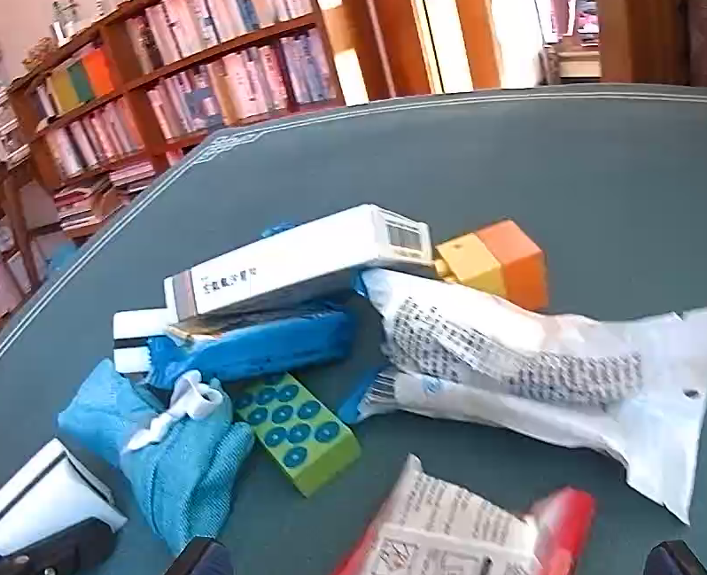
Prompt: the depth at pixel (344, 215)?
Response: 0.20 m

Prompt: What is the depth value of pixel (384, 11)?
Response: 1.39 m

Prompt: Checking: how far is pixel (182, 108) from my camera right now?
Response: 1.69 m

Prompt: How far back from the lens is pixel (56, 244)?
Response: 2.35 m

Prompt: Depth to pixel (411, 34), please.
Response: 1.40 m

